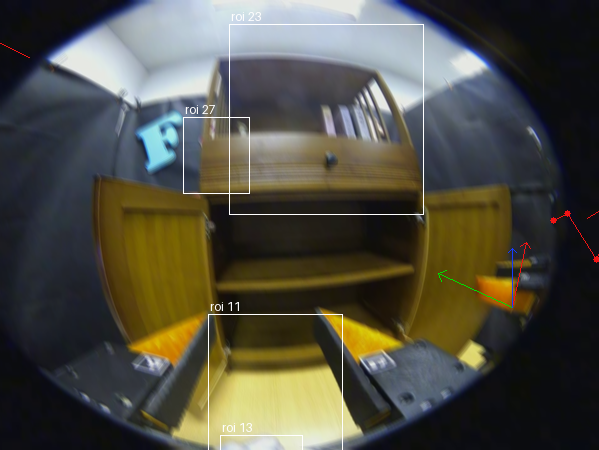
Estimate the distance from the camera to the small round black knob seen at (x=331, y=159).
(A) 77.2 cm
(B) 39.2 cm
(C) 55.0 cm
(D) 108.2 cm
(B)
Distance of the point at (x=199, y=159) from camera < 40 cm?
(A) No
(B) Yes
(A)
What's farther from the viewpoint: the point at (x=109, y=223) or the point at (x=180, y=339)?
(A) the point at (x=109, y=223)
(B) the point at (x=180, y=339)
(A)
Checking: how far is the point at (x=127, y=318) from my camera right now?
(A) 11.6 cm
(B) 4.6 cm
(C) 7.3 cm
(A)
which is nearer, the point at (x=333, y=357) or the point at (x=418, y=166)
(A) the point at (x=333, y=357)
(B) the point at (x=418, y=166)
(A)
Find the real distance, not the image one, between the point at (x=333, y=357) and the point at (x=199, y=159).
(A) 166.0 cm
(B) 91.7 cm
(B)
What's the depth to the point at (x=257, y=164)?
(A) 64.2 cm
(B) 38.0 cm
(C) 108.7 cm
(B)
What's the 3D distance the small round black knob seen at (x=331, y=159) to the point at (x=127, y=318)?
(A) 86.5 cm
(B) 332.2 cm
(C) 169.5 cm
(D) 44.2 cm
(D)
